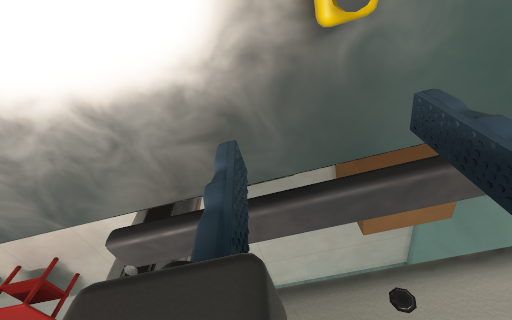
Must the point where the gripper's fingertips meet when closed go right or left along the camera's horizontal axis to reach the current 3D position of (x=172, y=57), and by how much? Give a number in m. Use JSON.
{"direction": "left", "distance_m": 0.057}

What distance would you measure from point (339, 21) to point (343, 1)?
0.61 inches

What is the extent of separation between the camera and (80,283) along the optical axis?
208.3 cm

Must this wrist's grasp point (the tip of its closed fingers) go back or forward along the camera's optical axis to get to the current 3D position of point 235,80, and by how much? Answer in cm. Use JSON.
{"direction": "forward", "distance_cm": 6.2}

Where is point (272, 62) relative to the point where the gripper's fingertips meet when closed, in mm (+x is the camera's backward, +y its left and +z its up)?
(-55, -21, 75)

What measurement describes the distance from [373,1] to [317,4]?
0.108 ft

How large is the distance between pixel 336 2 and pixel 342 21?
0.018m

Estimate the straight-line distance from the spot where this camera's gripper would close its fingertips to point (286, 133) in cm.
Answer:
10.3

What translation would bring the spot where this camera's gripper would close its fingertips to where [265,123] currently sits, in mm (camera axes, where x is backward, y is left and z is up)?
(-86, -16, 31)

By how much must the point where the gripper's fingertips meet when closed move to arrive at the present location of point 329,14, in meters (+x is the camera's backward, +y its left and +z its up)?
(-0.009, -0.053, 0.086)

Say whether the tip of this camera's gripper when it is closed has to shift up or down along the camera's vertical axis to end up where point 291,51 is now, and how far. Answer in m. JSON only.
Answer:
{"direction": "up", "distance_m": 0.082}

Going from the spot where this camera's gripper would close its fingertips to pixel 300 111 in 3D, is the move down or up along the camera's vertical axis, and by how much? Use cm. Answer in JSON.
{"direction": "up", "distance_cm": 4.1}

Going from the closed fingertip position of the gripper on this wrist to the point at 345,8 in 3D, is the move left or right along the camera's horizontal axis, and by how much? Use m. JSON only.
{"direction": "right", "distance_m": 0.059}

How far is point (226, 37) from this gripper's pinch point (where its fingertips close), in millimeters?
100

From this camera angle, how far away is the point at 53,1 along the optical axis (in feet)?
0.531

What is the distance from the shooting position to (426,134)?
0.117 metres

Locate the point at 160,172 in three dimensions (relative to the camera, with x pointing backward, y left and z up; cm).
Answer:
(-25.0, 10.0, -1.3)

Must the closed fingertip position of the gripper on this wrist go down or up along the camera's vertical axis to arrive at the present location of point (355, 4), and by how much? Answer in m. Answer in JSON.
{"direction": "up", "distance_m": 0.086}

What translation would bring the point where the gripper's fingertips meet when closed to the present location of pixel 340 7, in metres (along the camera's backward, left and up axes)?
(0.000, -0.056, 0.084)

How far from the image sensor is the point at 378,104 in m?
0.217
